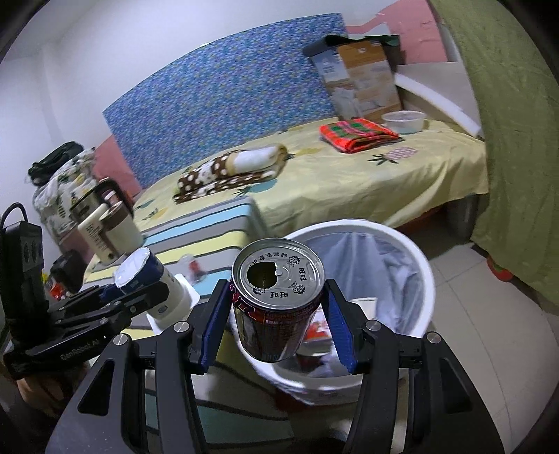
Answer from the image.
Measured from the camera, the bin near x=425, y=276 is 18.9 cm away.
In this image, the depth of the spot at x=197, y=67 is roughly 108.5 cm.
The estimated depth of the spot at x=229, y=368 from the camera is 21.5 cm.
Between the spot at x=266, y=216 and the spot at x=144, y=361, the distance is 57.1 cm.
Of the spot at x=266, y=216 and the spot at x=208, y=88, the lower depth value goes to the spot at x=266, y=216.
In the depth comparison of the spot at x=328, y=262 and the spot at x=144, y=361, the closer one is the spot at x=144, y=361.
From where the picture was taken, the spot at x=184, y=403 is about 4.2 cm away.
